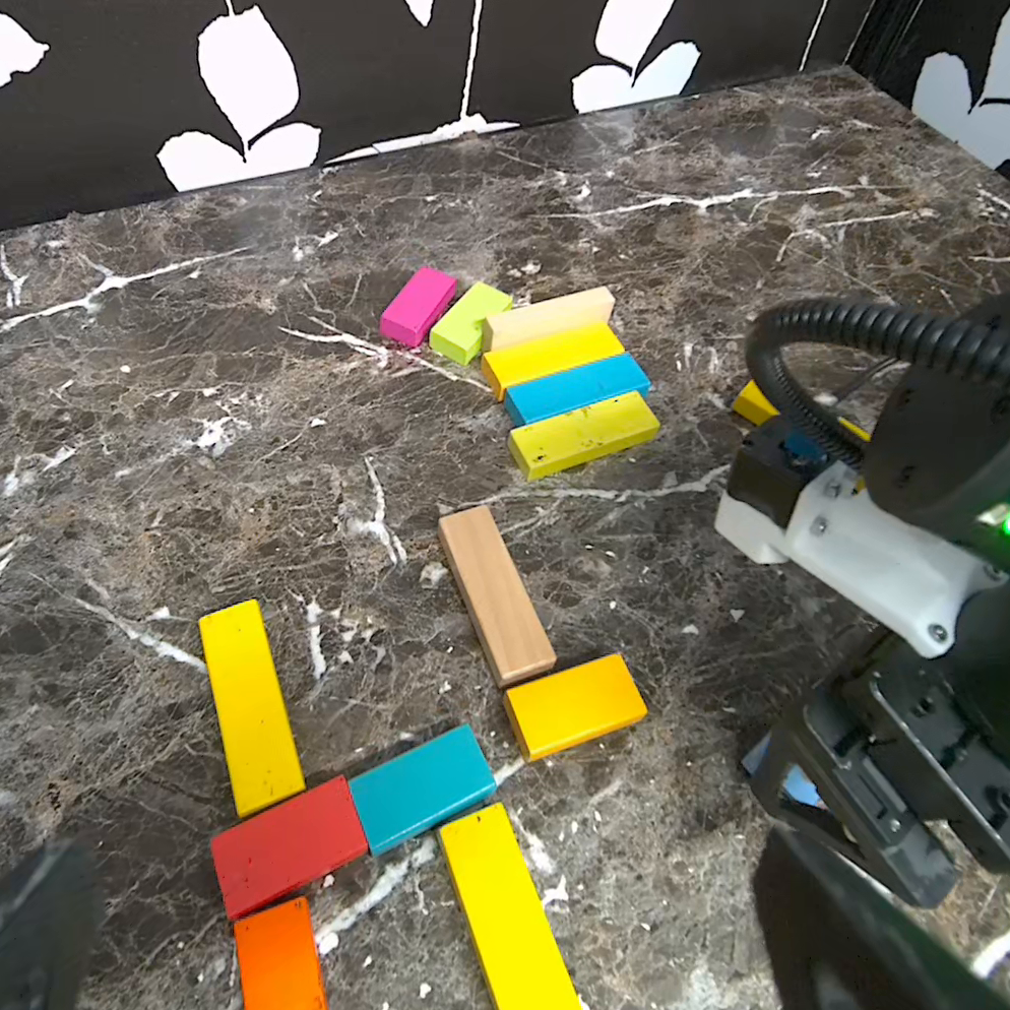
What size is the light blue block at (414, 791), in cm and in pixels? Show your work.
True size ≈ 5.8 cm
Edge pixels: (359, 819), (484, 758)
Size in the image = √((484 − 359)² + (819 − 758)²) = 139 px
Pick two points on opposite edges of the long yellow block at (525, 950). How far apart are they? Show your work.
True size ≈ 2.9 cm
Edge pixels: (483, 967), (554, 940)
Size in the image = √((554 − 483)² + (967 − 940)²) = 76 px
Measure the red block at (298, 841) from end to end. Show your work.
True size ≈ 5.9 cm
Edge pixels: (219, 880), (357, 814)
Size in the image = √((357 − 219)² + (880 − 814)²) = 153 px
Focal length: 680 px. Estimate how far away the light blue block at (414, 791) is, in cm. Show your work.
Depth = focal length × true size ÷ size in the image = 680 × 5.8 ÷ 139 = 28.4 cm
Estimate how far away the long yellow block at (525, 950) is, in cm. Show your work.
Depth = focal length × true size ÷ size in the image = 680 × 2.9 ÷ 76 = 25.9 cm
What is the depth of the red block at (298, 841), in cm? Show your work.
Depth = focal length × true size ÷ size in the image = 680 × 5.9 ÷ 153 = 26.2 cm
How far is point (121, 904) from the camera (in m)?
0.28
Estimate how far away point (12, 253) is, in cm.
51.1
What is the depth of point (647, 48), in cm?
65.9
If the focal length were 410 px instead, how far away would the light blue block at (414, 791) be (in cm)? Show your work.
Depth = focal length × true size ÷ size in the image = 410 × 5.8 ÷ 139 = 17.1 cm
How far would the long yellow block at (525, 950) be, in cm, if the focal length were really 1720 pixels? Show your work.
Depth = focal length × true size ÷ size in the image = 1720 × 2.9 ÷ 76 = 65.6 cm
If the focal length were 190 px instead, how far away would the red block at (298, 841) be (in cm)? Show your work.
Depth = focal length × true size ÷ size in the image = 190 × 5.9 ÷ 153 = 7.3 cm
